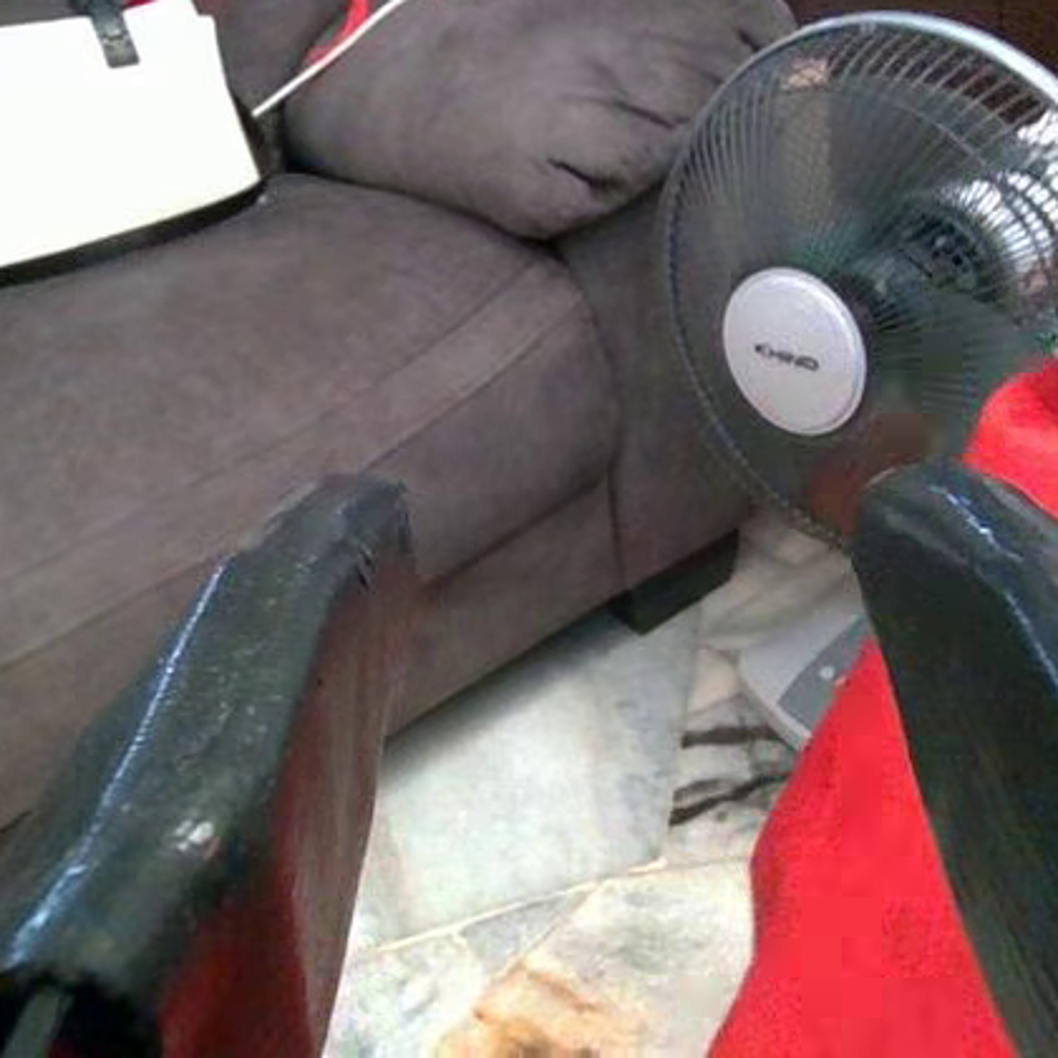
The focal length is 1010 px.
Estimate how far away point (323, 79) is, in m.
0.974
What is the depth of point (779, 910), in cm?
38.5
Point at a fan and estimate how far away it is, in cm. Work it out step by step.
Location: (862, 265)
Opposite edges: (698, 395), (1053, 78)
Size in the image = √((1053 - 698)² + (395 - 78)²) = 476 px
Actual size ≈ 28.4 cm
Depth = focal length · actual size / size in the image = 1010 · 28.4 / 476 = 60.3 cm
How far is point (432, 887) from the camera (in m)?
0.785
